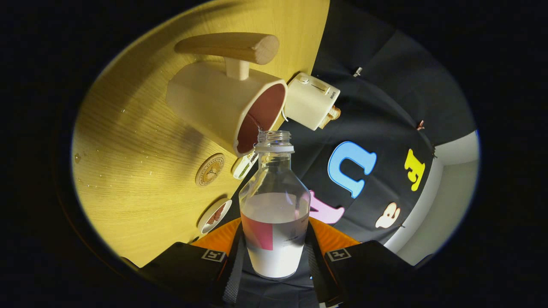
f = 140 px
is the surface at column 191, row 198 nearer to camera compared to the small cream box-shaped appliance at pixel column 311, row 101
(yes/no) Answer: Yes
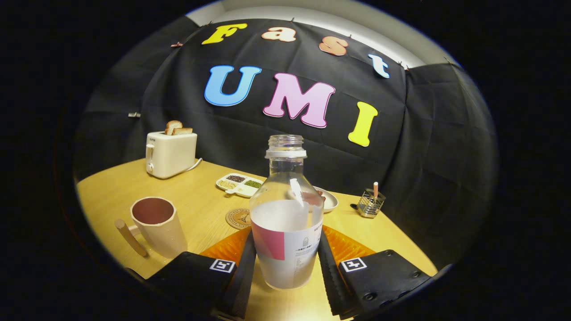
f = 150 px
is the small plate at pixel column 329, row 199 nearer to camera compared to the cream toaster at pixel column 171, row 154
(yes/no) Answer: No
